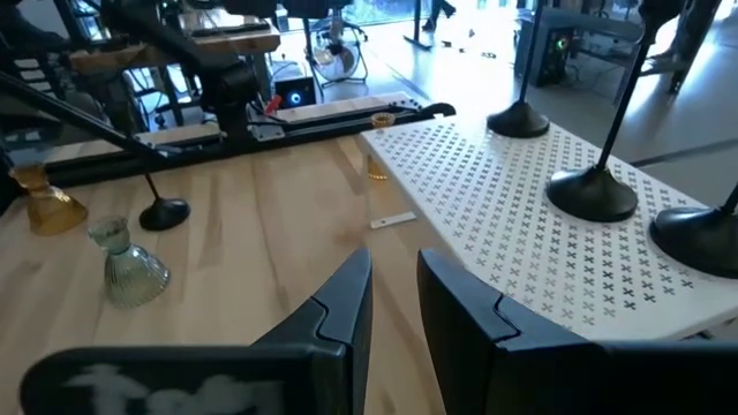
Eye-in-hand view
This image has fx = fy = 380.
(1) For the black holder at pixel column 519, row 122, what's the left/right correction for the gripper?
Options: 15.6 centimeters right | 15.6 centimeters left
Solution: 15.6 centimeters right
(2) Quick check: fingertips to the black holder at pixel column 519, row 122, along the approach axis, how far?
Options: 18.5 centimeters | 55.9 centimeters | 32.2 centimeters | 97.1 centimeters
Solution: 32.2 centimeters
